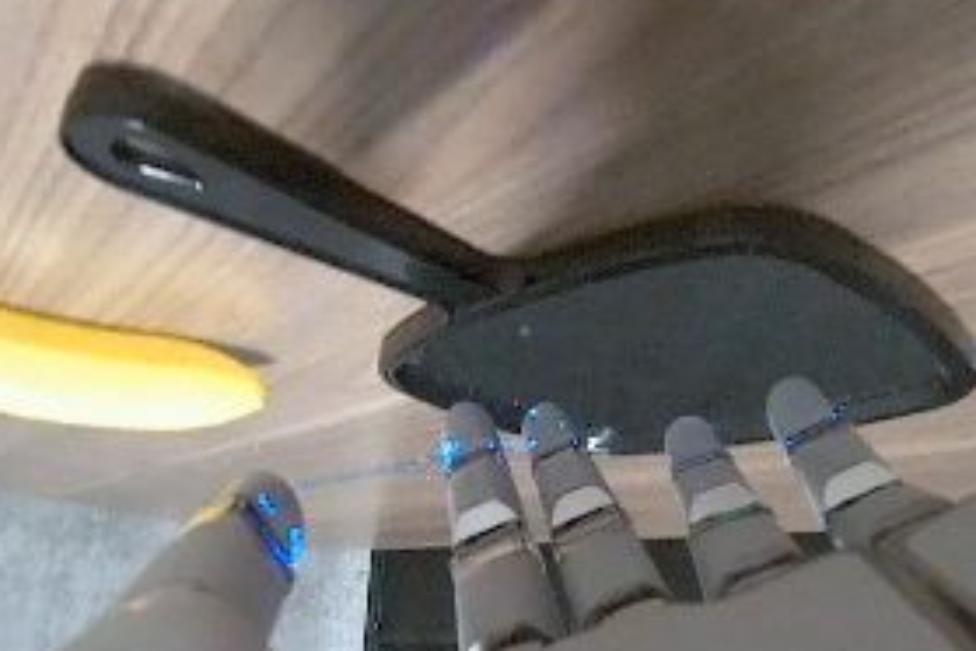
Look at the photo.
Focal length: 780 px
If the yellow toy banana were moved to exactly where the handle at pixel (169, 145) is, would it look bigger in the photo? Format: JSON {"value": "yes"}
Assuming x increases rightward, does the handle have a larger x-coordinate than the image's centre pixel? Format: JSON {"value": "no"}
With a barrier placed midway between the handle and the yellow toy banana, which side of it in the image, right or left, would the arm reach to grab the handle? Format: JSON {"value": "right"}
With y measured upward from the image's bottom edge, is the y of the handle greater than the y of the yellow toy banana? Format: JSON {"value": "yes"}
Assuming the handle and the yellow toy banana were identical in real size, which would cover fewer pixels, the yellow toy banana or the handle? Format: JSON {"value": "the yellow toy banana"}
